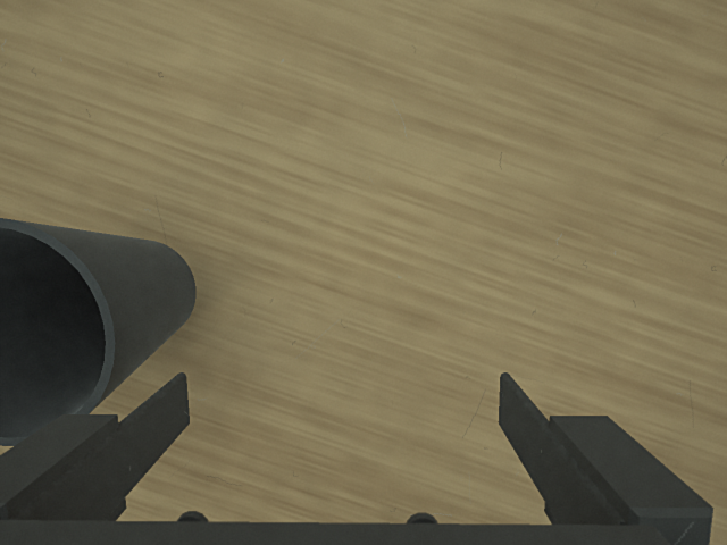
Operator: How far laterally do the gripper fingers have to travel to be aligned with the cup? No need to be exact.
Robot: left 13cm
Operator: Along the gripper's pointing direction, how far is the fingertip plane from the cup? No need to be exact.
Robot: 6cm
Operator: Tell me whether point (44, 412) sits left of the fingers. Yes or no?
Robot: yes
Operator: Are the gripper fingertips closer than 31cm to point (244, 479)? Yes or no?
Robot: yes
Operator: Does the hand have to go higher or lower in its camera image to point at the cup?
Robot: up
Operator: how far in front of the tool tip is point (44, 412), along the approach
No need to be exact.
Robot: 1cm
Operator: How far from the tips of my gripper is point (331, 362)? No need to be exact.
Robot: 8cm
